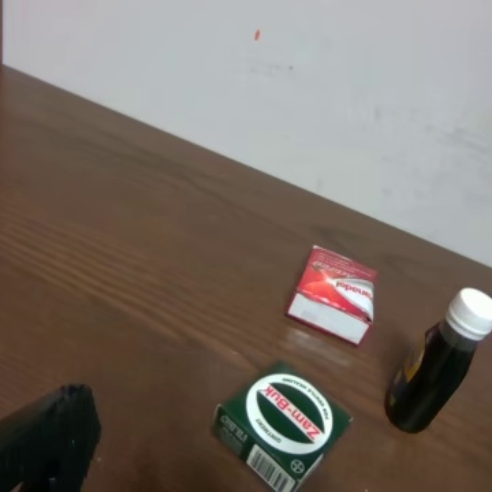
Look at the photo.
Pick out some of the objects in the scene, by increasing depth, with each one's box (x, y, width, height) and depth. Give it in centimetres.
green Zam-Buk box: [213, 362, 140, 130], 25.6 cm
red and white box: [287, 246, 90, 98], 37.2 cm

